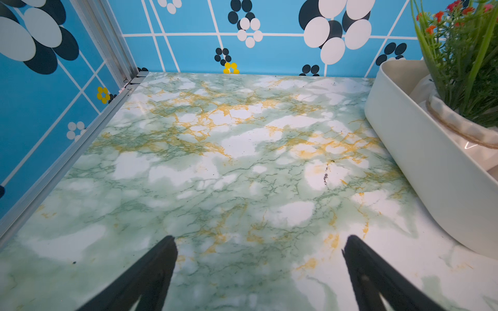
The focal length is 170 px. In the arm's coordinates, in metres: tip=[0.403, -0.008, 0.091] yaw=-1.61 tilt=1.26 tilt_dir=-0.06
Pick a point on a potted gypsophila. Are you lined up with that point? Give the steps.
Potted gypsophila: at (431, 105)
Where the gripper would land if lowered vertically: (253, 278)
Gap right in the image ≈ 0.199 m
Gap up in the image ≈ 0.137 m
Image right, in the arm's axes = (cos(yaw), sin(yaw)) = (cos(-1.61), sin(-1.61)) = (-0.039, -0.999)
Image up, in the arm's axes = (-sin(yaw), cos(yaw)) = (0.999, -0.039)
Move = gap right × image right + gap up × image up = 0.199 × (-0.039, -0.999) + 0.137 × (0.999, -0.039) = (0.129, -0.204) m
New position = tip + move = (0.403, -0.008) + (0.129, -0.204) = (0.532, -0.212) m
Length of the move = √(0.129² + (-0.204)²) = 0.241 m
Lined up (within 0.02 m)? 0.241 ≥ 0.02, so no
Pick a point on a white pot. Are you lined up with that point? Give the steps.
White pot: at (455, 188)
Where the gripper would land if lowered vertically: (253, 278)
Gap right in the image ≈ 0.184 m
Gap up in the image ≈ 0.054 m
Image right, in the arm's axes = (cos(yaw), sin(yaw)) = (cos(-1.61), sin(-1.61)) = (-0.039, -0.999)
Image up, in the arm's axes = (-sin(yaw), cos(yaw)) = (0.999, -0.039)
Move = gap right × image right + gap up × image up = 0.184 × (-0.039, -0.999) + 0.054 × (0.999, -0.039) = (0.047, -0.186) m
New position = tip + move = (0.403, -0.008) + (0.047, -0.186) = (0.450, -0.194) m
Length of the move = √(0.047² + (-0.186)²) = 0.192 m
Lined up (within 0.02 m)? 0.192 ≥ 0.02, so no
